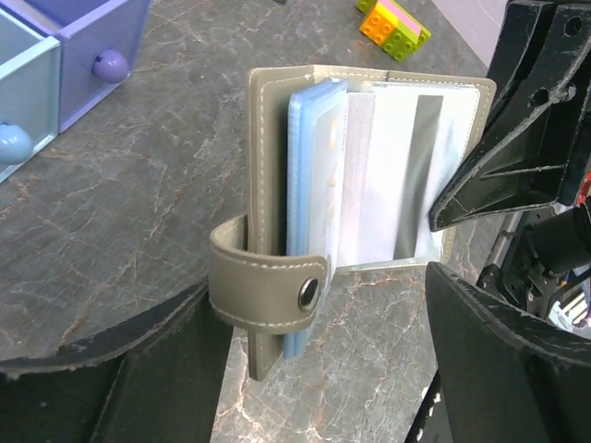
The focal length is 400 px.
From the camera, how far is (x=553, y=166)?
20.0cm

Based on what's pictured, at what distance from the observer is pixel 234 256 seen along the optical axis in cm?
9.5

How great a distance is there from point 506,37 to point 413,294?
20.8cm

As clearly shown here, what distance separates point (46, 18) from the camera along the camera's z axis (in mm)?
274

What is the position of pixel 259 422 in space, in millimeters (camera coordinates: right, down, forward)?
(-20, 117, 235)

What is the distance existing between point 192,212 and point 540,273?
376mm

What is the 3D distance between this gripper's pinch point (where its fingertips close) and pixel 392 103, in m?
0.08

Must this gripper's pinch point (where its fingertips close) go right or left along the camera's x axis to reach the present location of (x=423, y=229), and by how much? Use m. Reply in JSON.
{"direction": "right", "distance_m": 0.053}

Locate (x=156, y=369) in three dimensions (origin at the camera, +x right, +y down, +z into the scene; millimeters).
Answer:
(-28, 30, 84)

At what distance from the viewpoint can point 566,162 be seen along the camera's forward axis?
0.20 m

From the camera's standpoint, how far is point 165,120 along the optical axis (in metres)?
0.29

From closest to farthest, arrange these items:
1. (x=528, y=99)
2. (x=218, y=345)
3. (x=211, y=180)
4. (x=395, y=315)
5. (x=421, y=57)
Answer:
(x=218, y=345) < (x=528, y=99) < (x=211, y=180) < (x=395, y=315) < (x=421, y=57)

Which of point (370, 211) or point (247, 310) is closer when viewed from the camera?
point (247, 310)

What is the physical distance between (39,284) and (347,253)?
0.518ft

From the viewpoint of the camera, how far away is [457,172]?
0.637 feet

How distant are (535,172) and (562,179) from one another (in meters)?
0.01

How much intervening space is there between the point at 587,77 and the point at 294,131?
6.27 inches

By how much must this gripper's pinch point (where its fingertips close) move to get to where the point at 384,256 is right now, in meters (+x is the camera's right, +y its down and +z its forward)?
(0.032, -0.001, 0.052)

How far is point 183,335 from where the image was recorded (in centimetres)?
9.8

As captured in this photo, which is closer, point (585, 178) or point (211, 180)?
point (585, 178)

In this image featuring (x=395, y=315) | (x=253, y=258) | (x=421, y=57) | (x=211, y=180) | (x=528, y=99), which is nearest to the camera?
(x=253, y=258)

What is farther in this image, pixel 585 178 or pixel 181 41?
pixel 181 41

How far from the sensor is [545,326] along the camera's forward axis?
0.08m

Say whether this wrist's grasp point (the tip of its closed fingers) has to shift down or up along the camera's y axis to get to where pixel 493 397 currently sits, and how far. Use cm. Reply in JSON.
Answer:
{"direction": "down", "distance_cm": 1.9}

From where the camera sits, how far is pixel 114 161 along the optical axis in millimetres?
261

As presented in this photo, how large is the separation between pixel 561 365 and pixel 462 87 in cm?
15.0

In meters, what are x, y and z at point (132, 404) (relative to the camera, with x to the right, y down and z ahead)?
(-0.029, 0.033, 0.075)
